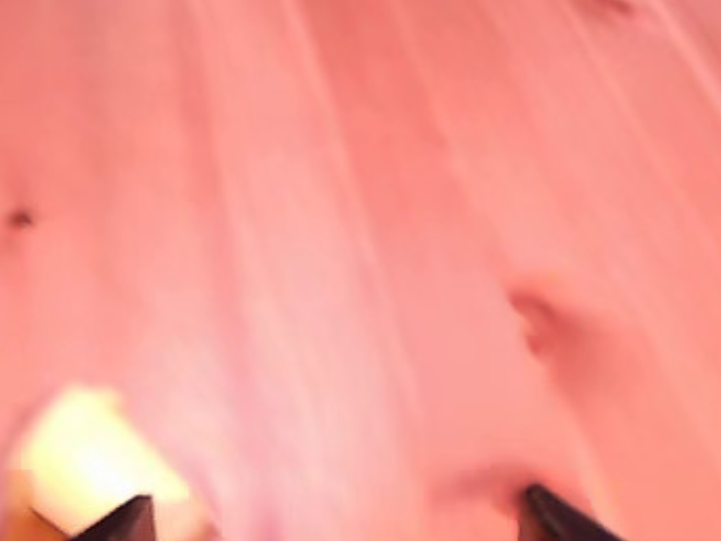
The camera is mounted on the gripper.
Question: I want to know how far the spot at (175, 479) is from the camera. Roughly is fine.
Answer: ~9 inches

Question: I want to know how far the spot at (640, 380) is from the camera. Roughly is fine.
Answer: ~13 inches

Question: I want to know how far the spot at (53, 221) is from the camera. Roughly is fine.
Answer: ~12 inches

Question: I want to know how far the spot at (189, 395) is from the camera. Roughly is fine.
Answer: ~11 inches

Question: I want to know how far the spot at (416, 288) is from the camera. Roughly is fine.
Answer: ~13 inches

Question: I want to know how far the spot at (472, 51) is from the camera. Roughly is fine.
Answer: ~17 inches

